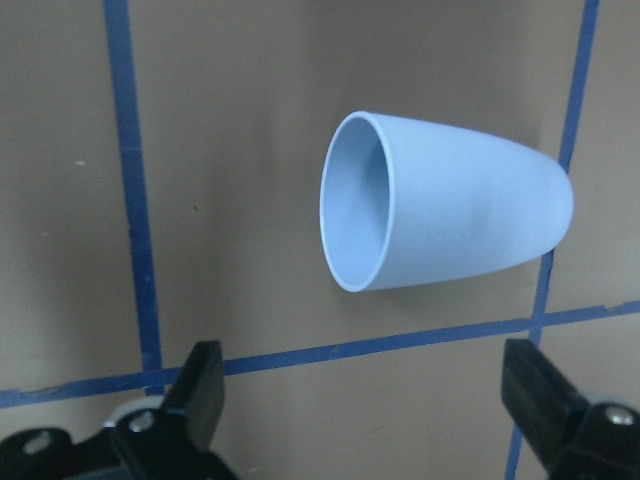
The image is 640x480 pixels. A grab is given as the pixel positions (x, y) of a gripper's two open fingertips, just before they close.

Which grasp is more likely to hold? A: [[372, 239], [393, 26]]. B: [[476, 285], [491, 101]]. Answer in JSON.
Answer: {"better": "B", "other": "finger_hits_object"}

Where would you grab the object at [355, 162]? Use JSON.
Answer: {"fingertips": [[440, 291], [480, 108]]}

